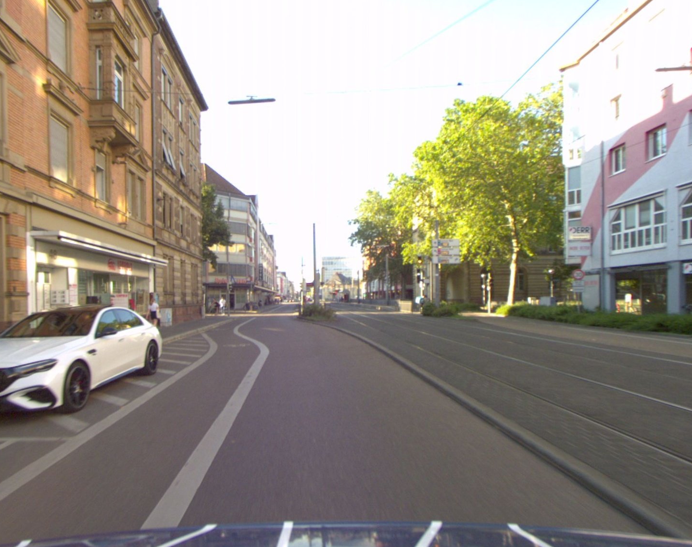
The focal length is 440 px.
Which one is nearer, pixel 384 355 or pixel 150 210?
pixel 384 355

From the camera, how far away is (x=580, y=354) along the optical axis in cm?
1198

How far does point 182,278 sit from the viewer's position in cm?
2863

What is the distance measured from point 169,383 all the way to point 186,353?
511cm

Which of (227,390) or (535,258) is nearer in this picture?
(227,390)

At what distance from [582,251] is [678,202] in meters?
5.94

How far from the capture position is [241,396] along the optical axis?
715cm

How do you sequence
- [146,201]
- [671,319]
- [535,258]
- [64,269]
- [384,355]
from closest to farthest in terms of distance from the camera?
[384,355]
[64,269]
[671,319]
[146,201]
[535,258]

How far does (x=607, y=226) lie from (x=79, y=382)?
27.8 m

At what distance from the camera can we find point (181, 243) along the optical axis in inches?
1084

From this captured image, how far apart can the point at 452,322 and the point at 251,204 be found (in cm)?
4519

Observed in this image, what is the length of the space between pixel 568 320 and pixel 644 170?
27.4ft

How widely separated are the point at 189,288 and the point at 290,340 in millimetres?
15816

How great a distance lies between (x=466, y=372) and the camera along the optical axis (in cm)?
926

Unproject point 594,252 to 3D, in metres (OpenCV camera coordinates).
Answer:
(13.98, -1.09, 27.59)

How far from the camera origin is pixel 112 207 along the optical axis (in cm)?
1728

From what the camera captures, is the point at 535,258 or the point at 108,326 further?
the point at 535,258

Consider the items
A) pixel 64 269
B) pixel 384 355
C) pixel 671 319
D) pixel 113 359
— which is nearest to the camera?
pixel 113 359

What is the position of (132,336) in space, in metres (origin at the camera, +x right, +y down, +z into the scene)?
(-4.16, 1.20, 7.92)

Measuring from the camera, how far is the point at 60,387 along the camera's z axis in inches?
207

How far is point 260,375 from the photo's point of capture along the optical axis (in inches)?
358

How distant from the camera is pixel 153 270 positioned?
2193 cm

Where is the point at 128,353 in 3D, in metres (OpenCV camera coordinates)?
(-4.00, 1.45, 7.44)
